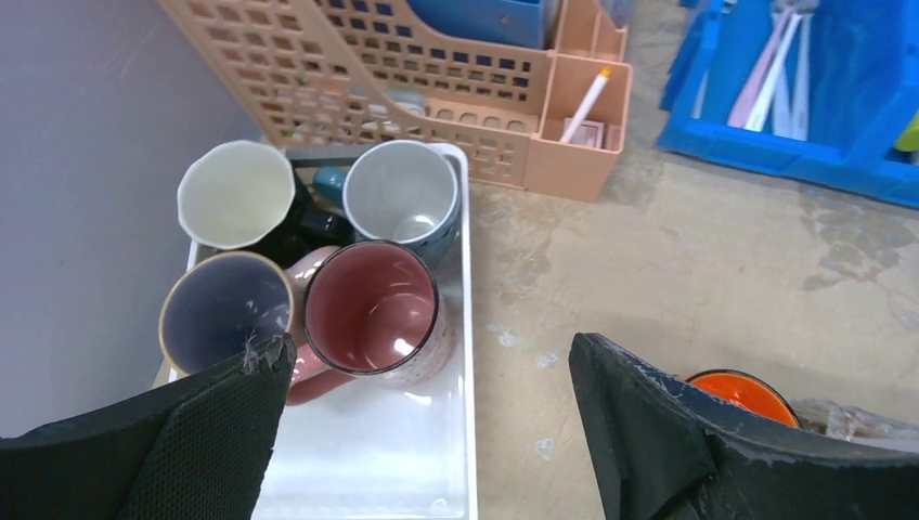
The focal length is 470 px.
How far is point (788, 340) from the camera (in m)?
0.390
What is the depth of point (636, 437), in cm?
10.7
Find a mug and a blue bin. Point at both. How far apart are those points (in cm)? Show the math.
Mug: pixel (374, 313), depth ≈ 39.3 cm
Blue bin: pixel (866, 31), depth ≈ 38.9 cm
Difference across the image ≈ 47.8 cm
Depth difference = 39.3 − 38.9 = 0.4 cm
Total distance = √(difference across the image² + depth difference²) = √(47.8² + 0.4²) = 47.8 cm
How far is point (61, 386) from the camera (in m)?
0.356
